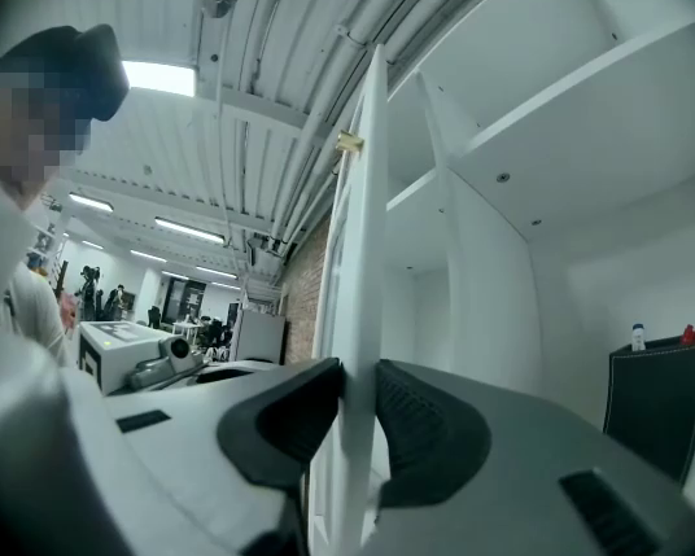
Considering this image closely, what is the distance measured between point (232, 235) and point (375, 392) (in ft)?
13.103

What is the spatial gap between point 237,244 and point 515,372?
441.0 cm

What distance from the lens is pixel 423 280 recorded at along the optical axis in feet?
1.483

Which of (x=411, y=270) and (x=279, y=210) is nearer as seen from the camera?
(x=411, y=270)

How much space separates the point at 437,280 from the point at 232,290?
6.373m

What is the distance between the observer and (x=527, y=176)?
14.4cm

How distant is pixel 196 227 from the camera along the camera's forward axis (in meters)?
2.802

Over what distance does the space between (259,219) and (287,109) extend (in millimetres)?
1939

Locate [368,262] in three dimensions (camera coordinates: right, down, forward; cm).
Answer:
(1.2, -0.9, 11.1)

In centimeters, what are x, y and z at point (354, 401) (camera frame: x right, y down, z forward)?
(0.3, 6.9, 10.1)

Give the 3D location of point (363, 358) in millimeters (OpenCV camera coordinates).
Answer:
(8, 44, 103)

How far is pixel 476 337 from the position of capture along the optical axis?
0.133m

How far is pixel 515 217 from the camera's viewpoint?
207 millimetres

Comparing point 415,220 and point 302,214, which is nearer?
point 415,220

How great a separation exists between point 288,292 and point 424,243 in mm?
2730

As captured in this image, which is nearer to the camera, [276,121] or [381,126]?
[381,126]

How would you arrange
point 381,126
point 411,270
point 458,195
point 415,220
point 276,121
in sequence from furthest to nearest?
point 276,121, point 411,270, point 415,220, point 458,195, point 381,126

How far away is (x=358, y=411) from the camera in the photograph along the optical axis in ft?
0.327

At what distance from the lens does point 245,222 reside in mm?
2731

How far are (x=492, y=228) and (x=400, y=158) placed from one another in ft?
1.345

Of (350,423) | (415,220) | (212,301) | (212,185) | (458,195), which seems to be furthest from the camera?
(212,301)

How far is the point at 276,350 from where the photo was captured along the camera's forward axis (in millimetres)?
2124

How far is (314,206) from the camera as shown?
1729mm
